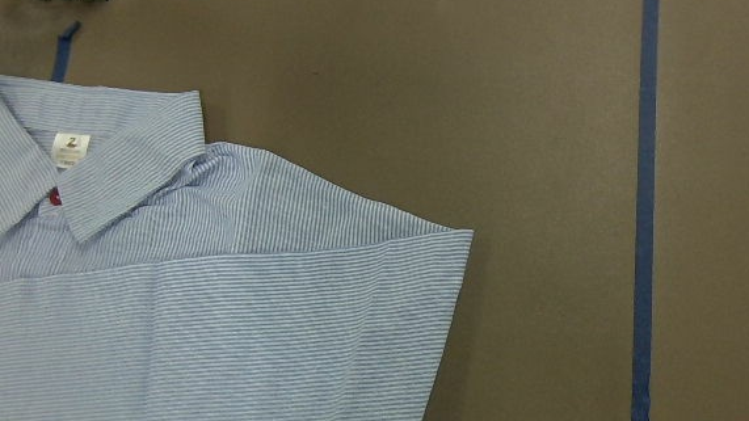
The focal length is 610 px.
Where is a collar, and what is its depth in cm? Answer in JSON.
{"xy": [147, 133], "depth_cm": 39.5}
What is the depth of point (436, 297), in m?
0.357
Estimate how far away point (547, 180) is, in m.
0.370
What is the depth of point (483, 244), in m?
0.365
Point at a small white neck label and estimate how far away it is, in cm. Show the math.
Pixel: (68, 146)
Endpoints: (68, 167), (71, 133)
Span in the image = sqrt((71 - 68)^2 + (167 - 133)^2) = 34 px
True span ≈ 2.4 cm
Distance from the camera = focal length * true span / span in the image = 610 * 2.4 / 34 = 43.1 cm
